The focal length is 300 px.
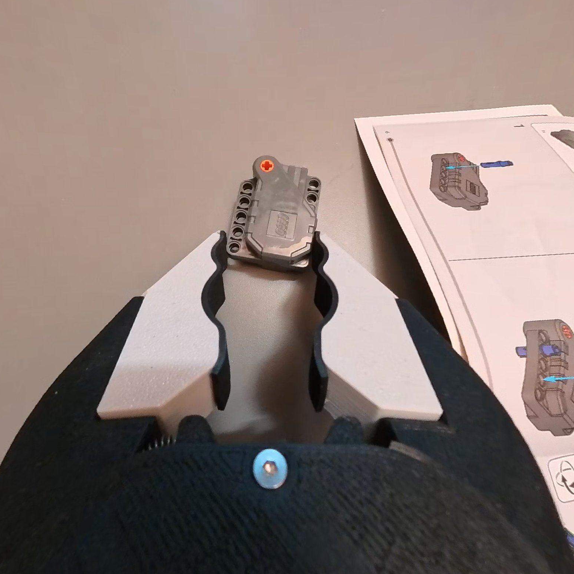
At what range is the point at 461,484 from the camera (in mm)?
56

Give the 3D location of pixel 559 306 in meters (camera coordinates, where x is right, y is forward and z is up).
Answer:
(0.103, 0.121, -0.007)

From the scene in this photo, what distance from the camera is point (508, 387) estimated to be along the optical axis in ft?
0.363

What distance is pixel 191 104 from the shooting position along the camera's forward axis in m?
0.166

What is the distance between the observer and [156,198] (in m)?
0.153

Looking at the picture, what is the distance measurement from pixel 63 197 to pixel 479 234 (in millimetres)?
206

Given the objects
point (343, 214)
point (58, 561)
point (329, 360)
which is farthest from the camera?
point (343, 214)

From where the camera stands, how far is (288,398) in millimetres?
140

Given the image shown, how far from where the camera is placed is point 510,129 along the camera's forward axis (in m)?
0.171

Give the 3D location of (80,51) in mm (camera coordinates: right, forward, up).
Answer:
(-129, 166, 147)

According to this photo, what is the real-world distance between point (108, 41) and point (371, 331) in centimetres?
23.2

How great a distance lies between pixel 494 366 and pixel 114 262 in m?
0.167

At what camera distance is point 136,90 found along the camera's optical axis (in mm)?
165

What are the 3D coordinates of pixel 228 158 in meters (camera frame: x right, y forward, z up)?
(-0.034, 0.161, 0.073)

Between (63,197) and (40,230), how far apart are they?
21mm

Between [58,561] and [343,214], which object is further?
[343,214]

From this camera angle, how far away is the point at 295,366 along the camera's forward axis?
0.143m

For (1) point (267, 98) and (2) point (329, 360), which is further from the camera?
(1) point (267, 98)

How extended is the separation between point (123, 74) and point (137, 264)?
4.83 inches

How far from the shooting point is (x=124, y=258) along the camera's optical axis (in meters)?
0.146

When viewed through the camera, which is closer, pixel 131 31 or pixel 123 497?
pixel 123 497

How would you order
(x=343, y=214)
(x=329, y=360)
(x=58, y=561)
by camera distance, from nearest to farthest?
(x=58, y=561), (x=329, y=360), (x=343, y=214)

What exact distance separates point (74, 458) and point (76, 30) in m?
0.246
